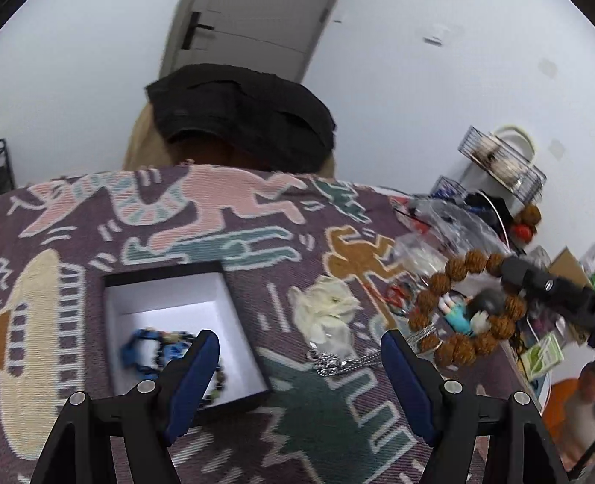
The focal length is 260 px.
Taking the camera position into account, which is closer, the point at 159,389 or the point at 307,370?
the point at 159,389

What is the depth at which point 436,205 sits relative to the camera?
0.457 metres

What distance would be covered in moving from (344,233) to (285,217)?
0.098 metres

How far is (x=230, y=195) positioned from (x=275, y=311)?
20.5 centimetres

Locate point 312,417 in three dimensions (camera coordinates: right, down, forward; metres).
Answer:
(0.013, 0.151, 0.191)

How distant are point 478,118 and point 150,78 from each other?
1.562m

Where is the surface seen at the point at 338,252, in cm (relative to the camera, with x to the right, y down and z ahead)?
(5.9, 1.5, 37.9)

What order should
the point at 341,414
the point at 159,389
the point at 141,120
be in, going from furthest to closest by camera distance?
the point at 141,120 → the point at 341,414 → the point at 159,389

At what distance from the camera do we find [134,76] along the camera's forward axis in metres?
1.022

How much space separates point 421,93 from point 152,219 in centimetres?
106.0

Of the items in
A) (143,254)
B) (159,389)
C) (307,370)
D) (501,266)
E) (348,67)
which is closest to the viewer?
(159,389)

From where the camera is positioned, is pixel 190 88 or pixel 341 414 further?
pixel 190 88

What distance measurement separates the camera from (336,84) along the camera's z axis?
127.0 centimetres

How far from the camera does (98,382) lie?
145 mm

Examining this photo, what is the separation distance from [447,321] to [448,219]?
21.2 centimetres

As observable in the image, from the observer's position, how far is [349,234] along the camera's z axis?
0.426 metres

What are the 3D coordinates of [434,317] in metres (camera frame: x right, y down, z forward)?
(0.205, 0.110, 0.344)

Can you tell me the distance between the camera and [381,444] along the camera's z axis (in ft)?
0.599

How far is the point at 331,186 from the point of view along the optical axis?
504 millimetres

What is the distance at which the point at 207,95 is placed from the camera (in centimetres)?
47.9

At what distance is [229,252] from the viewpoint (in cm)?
30.6

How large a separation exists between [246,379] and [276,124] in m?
0.548
